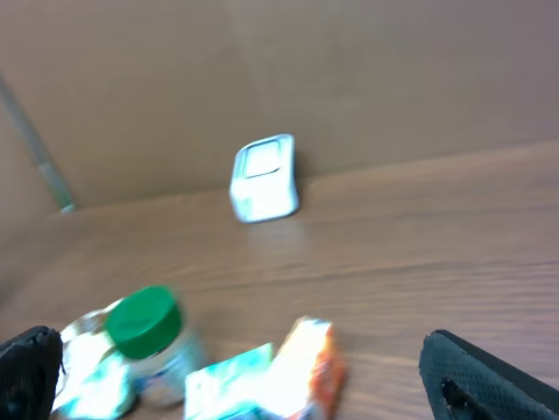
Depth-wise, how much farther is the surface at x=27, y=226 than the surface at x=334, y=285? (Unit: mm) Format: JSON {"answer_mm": 594}
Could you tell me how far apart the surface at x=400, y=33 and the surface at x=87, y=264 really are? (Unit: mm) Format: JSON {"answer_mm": 611}
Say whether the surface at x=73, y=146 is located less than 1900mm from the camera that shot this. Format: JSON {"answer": true}
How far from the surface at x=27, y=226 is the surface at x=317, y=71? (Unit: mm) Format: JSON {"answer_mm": 900}
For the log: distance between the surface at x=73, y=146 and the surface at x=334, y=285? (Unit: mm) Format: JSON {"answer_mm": 793}
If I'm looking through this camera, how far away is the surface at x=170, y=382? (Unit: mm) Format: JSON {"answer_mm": 301}
